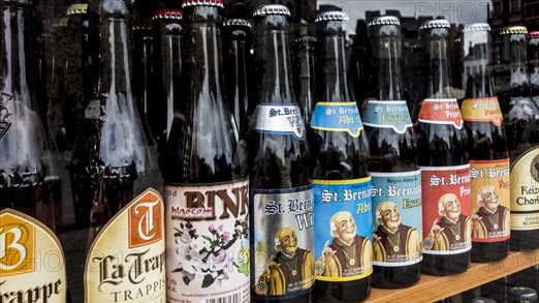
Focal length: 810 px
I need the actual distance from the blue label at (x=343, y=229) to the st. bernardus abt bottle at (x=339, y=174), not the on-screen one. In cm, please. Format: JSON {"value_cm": 4.6}
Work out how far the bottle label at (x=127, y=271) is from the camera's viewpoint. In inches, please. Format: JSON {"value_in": 21.1}
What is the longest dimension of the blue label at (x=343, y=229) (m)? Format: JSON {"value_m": 0.080}
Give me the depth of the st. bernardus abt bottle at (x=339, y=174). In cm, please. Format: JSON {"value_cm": 66.5}
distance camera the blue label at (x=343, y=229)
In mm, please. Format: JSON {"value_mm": 654}
